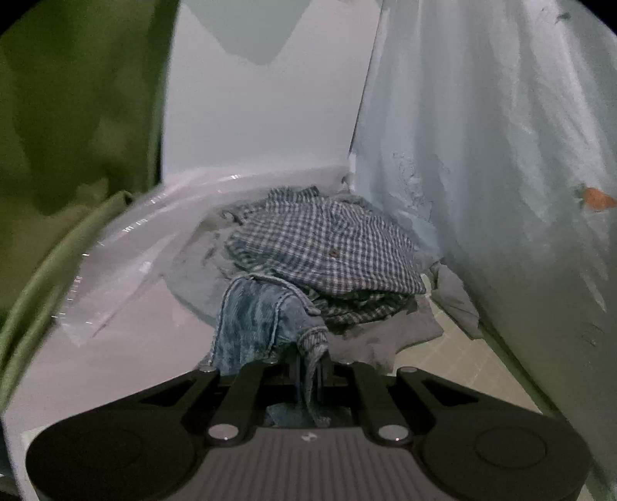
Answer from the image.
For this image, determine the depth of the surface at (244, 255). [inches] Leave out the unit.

13.4

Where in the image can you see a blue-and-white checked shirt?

(327, 246)

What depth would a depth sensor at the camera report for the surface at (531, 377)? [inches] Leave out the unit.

14.2

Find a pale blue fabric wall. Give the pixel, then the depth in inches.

(481, 134), 12.7 inches

